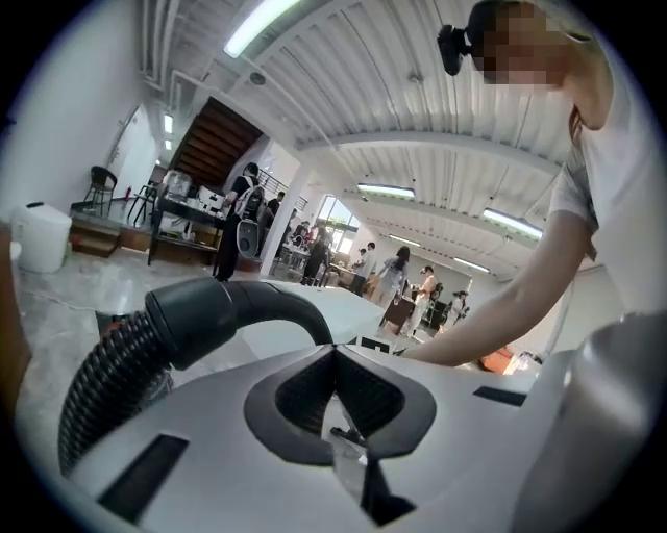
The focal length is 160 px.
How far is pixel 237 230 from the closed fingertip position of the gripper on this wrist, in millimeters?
2031

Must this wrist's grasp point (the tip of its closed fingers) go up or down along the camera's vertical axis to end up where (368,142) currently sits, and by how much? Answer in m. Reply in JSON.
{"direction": "up", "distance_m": 1.881}

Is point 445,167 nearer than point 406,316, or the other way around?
point 445,167

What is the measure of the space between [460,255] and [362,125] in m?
4.903

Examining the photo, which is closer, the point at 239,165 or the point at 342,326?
the point at 342,326

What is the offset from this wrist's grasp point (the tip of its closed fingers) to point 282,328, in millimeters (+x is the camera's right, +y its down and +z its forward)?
(-327, 339, 858)

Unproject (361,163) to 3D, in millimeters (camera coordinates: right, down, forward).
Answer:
(577, -2076, 2762)

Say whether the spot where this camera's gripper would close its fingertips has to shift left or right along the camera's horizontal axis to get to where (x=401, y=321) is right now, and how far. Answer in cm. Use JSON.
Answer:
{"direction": "right", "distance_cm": 142.1}

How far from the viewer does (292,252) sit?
3.688 m

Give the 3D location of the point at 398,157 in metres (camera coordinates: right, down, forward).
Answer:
(1.090, -1.819, 2.157)

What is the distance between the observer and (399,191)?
2.554 m

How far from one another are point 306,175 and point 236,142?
67.23 inches

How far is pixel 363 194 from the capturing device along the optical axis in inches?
145.16

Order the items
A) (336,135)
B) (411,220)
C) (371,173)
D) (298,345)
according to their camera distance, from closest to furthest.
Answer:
(298,345), (336,135), (371,173), (411,220)

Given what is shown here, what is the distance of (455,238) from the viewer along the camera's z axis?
384.7cm

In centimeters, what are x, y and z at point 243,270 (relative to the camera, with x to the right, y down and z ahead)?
(-174.7, 3.3, 287.7)

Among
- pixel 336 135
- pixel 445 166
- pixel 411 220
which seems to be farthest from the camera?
pixel 411 220

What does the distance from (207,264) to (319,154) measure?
3.137m

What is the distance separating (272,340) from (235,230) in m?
1.476

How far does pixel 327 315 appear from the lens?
104.0cm

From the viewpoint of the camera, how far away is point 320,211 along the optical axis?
5.477 meters

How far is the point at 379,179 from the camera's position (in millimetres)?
3028

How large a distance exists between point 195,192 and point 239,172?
1.044 meters

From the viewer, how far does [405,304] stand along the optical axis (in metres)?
3.001

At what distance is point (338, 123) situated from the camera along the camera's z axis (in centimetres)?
191.7

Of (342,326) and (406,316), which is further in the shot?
(406,316)

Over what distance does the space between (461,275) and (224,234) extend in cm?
663.4
